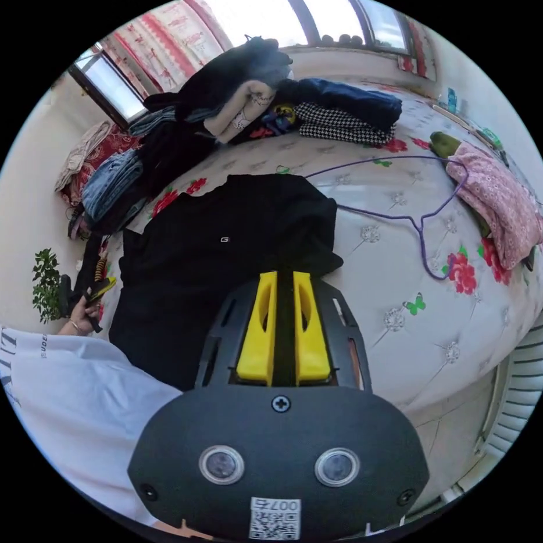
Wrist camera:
Need the camera-distance difference: the spot at <200, 212> minus the spot at <202, 282>. [inches]
Answer:
My estimate is 4.1 inches.
Distance of the spot at <311, 175> from the lens in inches?
Answer:
13.1 inches.
Can you estimate how far the spot at <167, 235> is from the spot at <311, 175> in inches?
Answer:
I'd say 15.6 inches.
What's the range from the camera to the spot at <167, 235> in inches?
Answer:
Maybe 15.4 inches.
how far is it the spot at <202, 282> to the spot at <200, 212>
[inches]
Answer:
They're about 8.3 inches apart.
How much distance separates the camera from the spot at <245, 243> in inches?
Answer:
The depth is 11.2 inches.
the depth at the spot at <405, 203> in inches?
Answer:
The depth is 9.5 inches.
I want to know how far the spot at <185, 290> is from the camera. [inches]
Answer:
Somewhere near 11.0 inches.
